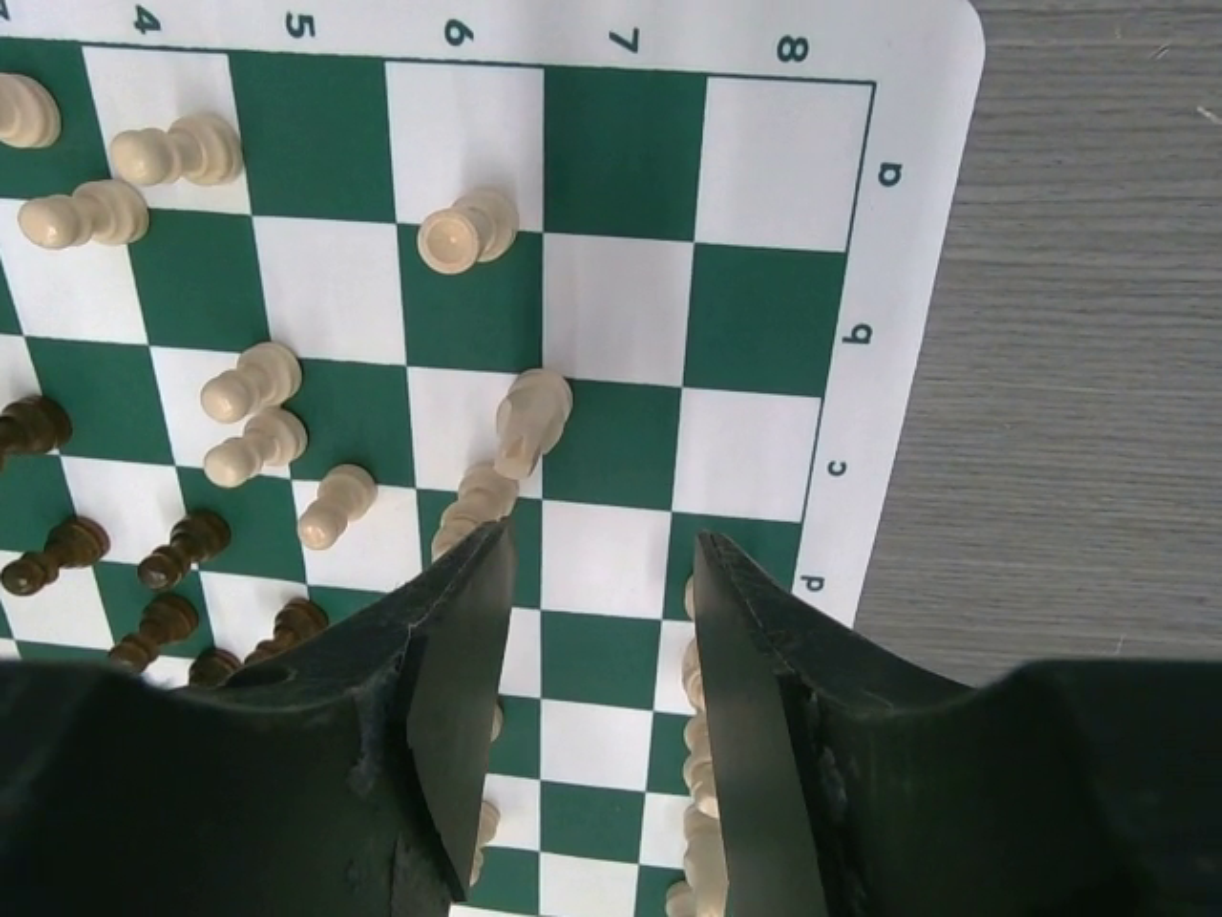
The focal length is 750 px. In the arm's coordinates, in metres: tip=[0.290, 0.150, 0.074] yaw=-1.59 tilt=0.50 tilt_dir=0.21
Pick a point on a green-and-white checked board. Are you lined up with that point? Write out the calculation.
Green-and-white checked board: at (728, 172)
Where the gripper would land: (630, 442)
Gap right in the picture ~ 0.022 m
Gap up in the picture ~ 0.068 m
Picture right, in the arm's axes = (cos(yaw), sin(yaw)) = (cos(-1.59), sin(-1.59)) = (-0.019, -1.000)
Picture up, in the arm's axes = (-sin(yaw), cos(yaw)) = (1.000, -0.019)
Move = gap right * picture right + gap up * picture up = 0.022 * (-0.019, -1.000) + 0.068 * (1.000, -0.019) = (0.068, -0.023) m
Goal = tip + move = (0.290, 0.150) + (0.068, -0.023) = (0.358, 0.127) m
Distance to move = sqrt(0.068**2 + (-0.023)**2) = 0.072 m
Lined up (within 0.02 m)? 0.072 >= 0.02, so no
